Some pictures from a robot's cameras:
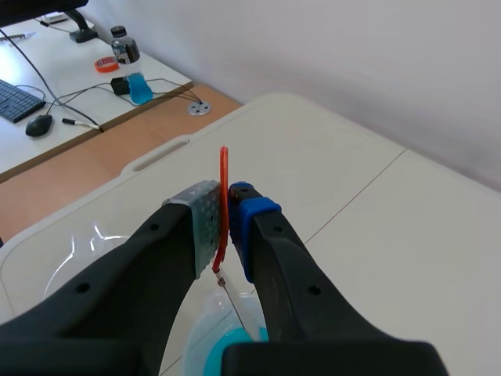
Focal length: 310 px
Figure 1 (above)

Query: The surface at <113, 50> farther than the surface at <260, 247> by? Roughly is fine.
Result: approx. 755 millimetres
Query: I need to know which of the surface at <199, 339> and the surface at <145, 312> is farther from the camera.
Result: the surface at <199, 339>
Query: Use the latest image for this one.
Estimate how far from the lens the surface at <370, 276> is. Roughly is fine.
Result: approx. 340 millimetres
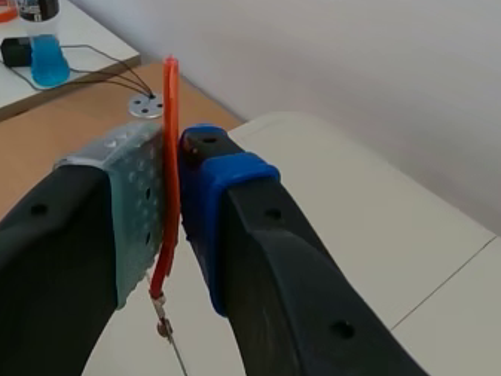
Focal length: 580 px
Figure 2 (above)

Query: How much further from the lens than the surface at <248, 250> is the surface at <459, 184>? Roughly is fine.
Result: approx. 650 millimetres
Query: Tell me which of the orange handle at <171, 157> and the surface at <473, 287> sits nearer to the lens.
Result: the orange handle at <171, 157>
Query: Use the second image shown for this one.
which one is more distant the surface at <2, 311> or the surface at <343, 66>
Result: the surface at <343, 66>
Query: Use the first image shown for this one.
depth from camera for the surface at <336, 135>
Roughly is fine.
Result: approx. 500 millimetres
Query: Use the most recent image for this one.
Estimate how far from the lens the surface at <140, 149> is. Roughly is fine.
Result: approx. 112 millimetres
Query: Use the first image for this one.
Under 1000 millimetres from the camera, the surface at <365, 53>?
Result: yep
